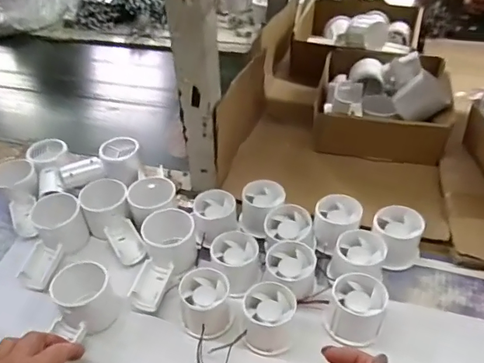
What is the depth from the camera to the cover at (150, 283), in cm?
48.6
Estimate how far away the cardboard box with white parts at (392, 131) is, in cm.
68.7
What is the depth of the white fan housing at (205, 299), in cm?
45.7
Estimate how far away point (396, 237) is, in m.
0.472
